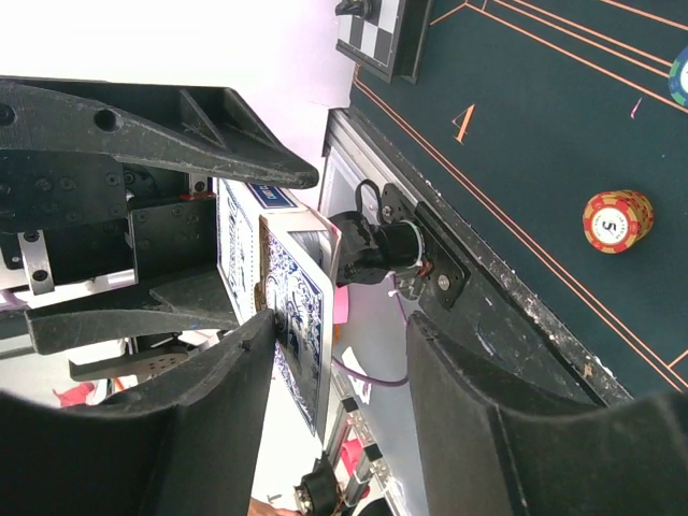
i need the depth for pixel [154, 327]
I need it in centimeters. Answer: Roughly 20.3 centimeters.
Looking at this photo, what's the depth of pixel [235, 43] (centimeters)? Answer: Its depth is about 59.5 centimeters.
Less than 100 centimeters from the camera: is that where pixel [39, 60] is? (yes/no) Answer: Yes
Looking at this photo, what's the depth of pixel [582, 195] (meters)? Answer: Looks like 0.347 meters.
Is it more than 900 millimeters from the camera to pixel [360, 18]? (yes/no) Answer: No
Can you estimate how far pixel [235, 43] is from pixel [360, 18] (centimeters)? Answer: Approximately 18.6 centimeters.
